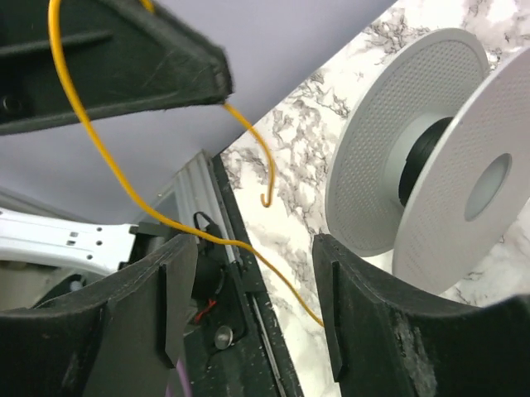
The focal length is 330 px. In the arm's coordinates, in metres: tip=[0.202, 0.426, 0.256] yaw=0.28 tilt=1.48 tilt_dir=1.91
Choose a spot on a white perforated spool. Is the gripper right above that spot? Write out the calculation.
White perforated spool: pixel (435, 74)
Where the gripper would land: (398, 334)
Error right in the image: about 0.103 m
Error up in the image: about 0.140 m
Image right, in the arm's axes = (cos(yaw), sin(yaw)) = (cos(0.28), sin(0.28)) = (0.961, 0.276)
Image up, in the arm's axes = (-sin(yaw), cos(yaw)) = (-0.276, 0.961)
Move = error right * image right + error up * image up = 0.103 * (0.961, 0.276) + 0.140 * (-0.276, 0.961) = (0.060, 0.163) m
Goal = tip + move = (0.202, 0.426) + (0.060, 0.163) = (0.262, 0.589) m
Distance to move = sqrt(0.060^2 + 0.163^2) = 0.174 m
Lined up (within 0.02 m)? 0.174 >= 0.02, so no
